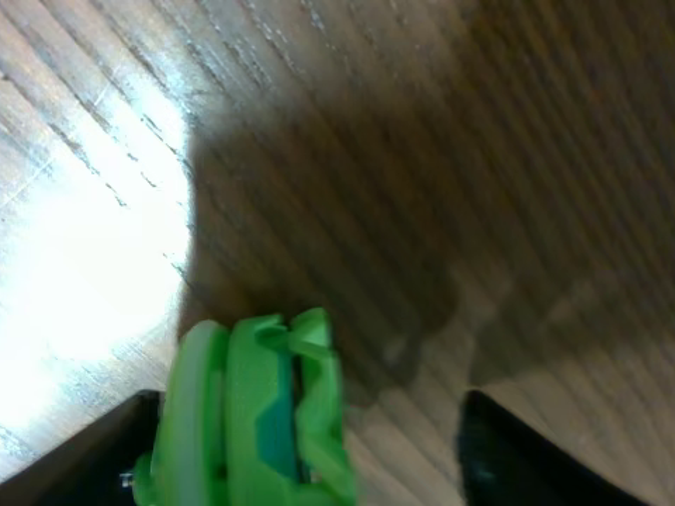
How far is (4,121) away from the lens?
0.076m

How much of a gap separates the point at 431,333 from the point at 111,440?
65 millimetres

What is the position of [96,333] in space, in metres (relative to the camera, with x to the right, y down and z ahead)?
(-0.054, 0.018, 0.098)

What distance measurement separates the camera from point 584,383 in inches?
4.22

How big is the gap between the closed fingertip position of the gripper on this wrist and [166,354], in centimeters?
3.3

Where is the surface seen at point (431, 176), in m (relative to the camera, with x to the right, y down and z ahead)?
(0.017, -0.014, 0.084)

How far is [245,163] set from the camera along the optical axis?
81 mm

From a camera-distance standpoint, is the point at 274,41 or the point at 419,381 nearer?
the point at 274,41

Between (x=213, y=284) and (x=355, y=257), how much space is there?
30 mm

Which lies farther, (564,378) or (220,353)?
(564,378)

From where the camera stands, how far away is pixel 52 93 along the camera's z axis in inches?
2.94

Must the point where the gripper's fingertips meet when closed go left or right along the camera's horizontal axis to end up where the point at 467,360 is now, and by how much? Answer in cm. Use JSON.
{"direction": "right", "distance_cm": 3.7}

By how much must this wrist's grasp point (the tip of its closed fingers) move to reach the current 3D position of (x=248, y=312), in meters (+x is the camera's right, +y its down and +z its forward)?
(-0.011, -0.021, 0.002)

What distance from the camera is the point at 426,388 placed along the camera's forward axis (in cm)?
10.7

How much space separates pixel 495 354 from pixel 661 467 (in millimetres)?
60

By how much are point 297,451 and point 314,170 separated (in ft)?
0.158

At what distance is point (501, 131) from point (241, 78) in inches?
1.77

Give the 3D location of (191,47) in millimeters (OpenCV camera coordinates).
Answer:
(-24, -33, 72)

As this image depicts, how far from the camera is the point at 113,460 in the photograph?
0.071 meters

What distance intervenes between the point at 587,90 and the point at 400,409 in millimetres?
76

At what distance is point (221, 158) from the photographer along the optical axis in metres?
0.081

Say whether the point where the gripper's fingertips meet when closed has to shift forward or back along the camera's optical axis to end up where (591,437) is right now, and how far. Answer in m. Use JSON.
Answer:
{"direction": "forward", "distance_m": 0.021}

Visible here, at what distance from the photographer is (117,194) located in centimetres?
8.3

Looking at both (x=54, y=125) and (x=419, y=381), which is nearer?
(x=54, y=125)

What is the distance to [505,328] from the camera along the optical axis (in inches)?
3.91
